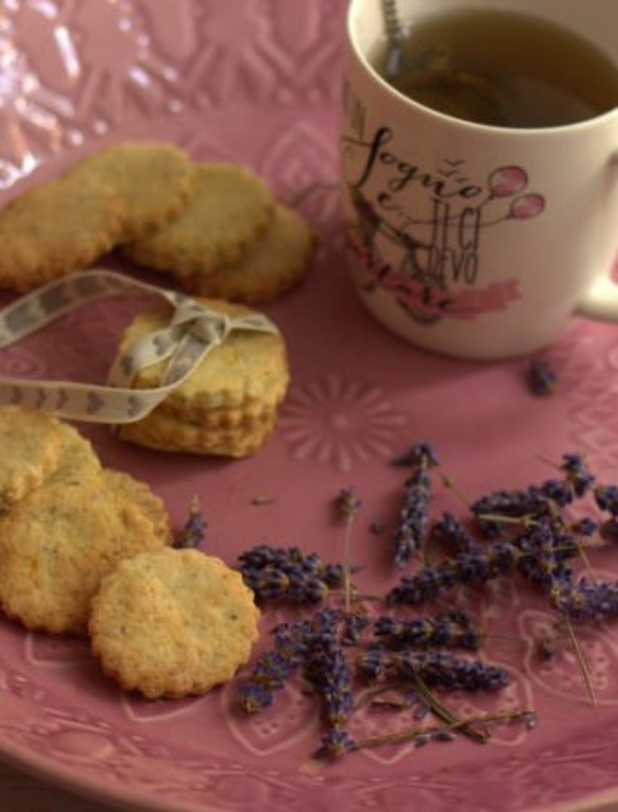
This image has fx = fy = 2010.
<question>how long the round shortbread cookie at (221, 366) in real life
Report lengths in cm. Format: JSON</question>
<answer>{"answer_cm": 4.9}</answer>
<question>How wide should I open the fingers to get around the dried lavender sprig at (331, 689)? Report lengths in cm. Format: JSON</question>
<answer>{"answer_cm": 0.9}</answer>
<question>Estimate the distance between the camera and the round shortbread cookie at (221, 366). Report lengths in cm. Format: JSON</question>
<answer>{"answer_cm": 57.9}</answer>
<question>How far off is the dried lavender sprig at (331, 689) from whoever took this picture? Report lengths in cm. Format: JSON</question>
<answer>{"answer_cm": 53.2}</answer>
